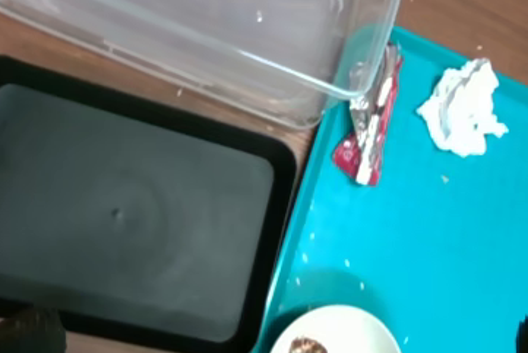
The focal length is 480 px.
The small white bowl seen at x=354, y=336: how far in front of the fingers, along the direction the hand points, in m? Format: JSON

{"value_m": 0.232}

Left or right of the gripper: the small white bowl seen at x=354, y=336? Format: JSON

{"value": "right"}

